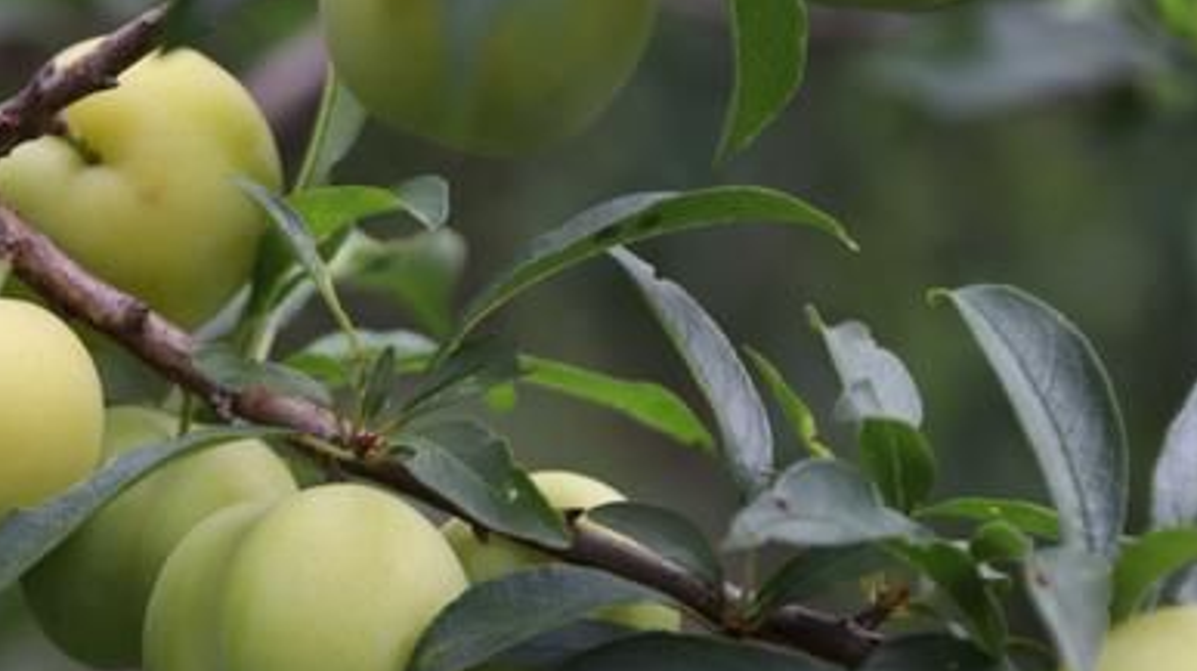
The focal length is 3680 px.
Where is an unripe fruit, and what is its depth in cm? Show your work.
Location: (521, 38)
Edge pixels: (329, 41), (654, 20)
Apparent size = sqrt((654 - 329)^2 + (41 - 20)^2) = 326 px
Real size: about 4.1 cm
Distance from the camera = focal length * real size / apparent size = 3680 * 4.1 / 326 = 46.3 cm
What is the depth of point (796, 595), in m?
0.499
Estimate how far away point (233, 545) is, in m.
0.488
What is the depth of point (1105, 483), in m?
0.493
